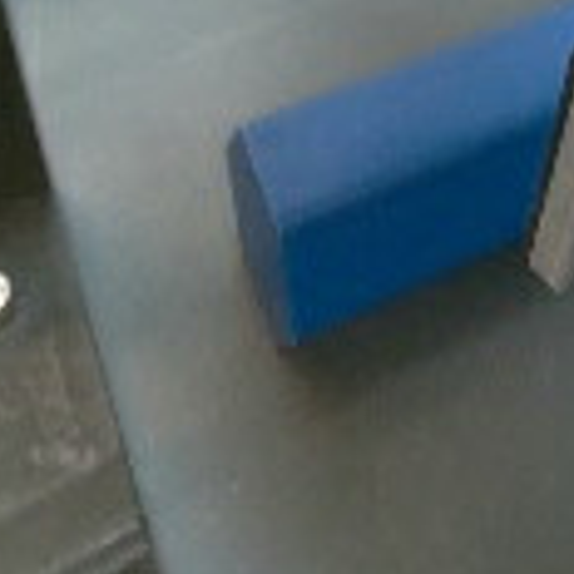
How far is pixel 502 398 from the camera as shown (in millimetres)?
221

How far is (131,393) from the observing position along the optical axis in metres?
0.22

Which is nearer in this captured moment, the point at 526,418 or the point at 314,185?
the point at 314,185

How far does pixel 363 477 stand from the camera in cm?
21.1

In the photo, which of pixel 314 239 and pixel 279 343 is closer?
pixel 314 239

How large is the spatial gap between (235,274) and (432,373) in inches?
2.46

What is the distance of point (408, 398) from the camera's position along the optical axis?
0.22m

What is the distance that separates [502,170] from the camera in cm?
20.6

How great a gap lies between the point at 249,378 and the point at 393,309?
0.149 feet

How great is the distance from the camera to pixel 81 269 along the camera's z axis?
0.23 m

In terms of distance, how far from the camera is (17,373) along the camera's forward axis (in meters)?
0.21

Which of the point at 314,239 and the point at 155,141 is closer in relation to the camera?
the point at 314,239

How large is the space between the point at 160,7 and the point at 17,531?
0.15m

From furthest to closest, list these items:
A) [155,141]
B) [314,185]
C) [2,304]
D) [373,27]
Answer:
1. [373,27]
2. [155,141]
3. [2,304]
4. [314,185]

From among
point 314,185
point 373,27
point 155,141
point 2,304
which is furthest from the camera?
point 373,27

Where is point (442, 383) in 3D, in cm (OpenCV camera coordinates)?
(4.5, 2.0, 22.2)

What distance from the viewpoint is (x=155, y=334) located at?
0.742 feet

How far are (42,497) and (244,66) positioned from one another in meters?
0.13

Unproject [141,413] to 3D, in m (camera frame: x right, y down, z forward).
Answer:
(-0.039, 0.025, 0.217)

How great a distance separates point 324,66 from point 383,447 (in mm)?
106

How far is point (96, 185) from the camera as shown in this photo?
24.6cm

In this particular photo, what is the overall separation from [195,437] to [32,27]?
0.13m

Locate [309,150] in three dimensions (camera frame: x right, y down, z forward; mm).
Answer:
(6, -26, 196)
